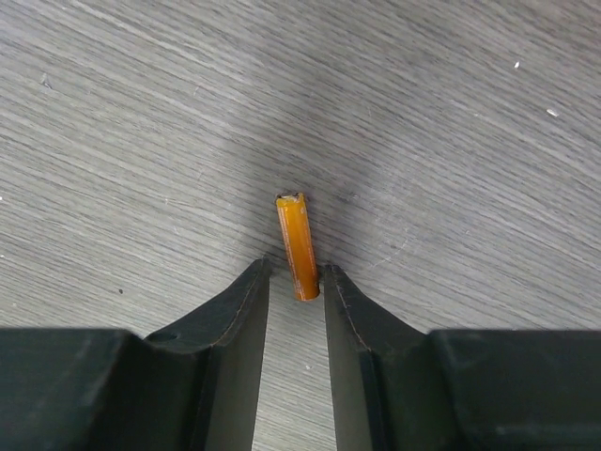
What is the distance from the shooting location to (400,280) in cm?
15.1

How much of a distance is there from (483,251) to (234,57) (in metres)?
0.119

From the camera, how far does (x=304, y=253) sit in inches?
5.47

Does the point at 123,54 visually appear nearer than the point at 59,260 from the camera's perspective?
Yes

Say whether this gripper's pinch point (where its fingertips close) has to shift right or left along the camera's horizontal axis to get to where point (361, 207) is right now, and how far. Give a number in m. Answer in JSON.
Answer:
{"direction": "right", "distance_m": 0.025}

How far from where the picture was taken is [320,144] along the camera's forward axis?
134 millimetres

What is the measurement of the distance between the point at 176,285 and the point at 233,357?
0.299ft

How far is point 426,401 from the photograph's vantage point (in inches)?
1.42

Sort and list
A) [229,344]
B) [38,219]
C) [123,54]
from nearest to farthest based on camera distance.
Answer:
[229,344]
[123,54]
[38,219]

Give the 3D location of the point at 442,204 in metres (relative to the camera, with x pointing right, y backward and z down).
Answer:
(0.054, -0.140, -0.008)

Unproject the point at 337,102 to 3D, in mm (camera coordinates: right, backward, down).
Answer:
(13, -129, -43)

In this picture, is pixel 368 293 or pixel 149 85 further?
pixel 368 293

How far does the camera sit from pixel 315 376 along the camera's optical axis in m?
0.168

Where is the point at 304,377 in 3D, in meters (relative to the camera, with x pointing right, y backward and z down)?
(0.001, -0.168, 0.070)

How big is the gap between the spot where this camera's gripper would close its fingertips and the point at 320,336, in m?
0.035

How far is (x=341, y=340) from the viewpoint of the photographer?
7.5 centimetres

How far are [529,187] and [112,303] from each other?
17.5 centimetres

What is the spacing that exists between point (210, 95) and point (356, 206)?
0.218ft

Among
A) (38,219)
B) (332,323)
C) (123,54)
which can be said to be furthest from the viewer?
(38,219)

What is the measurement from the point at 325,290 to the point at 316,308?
3.1cm

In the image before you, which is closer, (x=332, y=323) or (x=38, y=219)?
(x=332, y=323)

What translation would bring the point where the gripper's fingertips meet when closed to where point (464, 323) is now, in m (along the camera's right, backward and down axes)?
(0.072, -0.007, 0.024)

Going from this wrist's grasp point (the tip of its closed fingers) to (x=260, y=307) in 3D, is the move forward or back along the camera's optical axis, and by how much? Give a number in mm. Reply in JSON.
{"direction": "back", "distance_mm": 32}

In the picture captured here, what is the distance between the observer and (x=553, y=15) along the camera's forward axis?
0.386 ft

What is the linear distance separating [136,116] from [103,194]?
1.35 inches

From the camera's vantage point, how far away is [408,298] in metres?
0.153

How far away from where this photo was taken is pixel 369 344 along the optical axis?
6.9 centimetres
